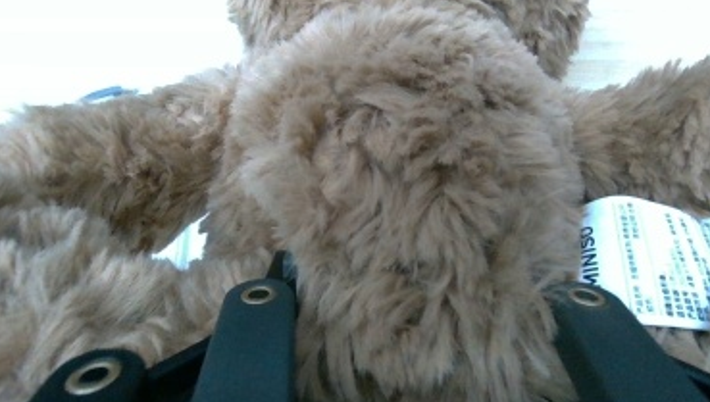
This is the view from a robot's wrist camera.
how far apart the bear at (401, 172) and point (512, 245)
Give it in m. Return JSON.
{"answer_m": 0.025}
Depth reading at the bear at (401, 172)? Give it in m. Return JSON.
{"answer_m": 0.081}
Answer this for the image: point (162, 52) closer to the camera than point (385, 341)? Return JSON.
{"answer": false}
Compute the depth of point (512, 245) in camera coordinates. Give it in m. Return JSON.
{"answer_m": 0.079}
How distant is point (483, 233) from point (366, 316)? Give it in m. Return JSON.
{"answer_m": 0.027}
How much distance lies between point (385, 341) and point (420, 181), point to point? Give it in m. Return JSON.
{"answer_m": 0.030}
Calculate the distance from point (224, 341) to point (162, 52). Give it in m. Return JSON.
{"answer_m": 0.296}
Give the depth of point (366, 316) relative to the camera. Give it in m. Return JSON.
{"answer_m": 0.076}
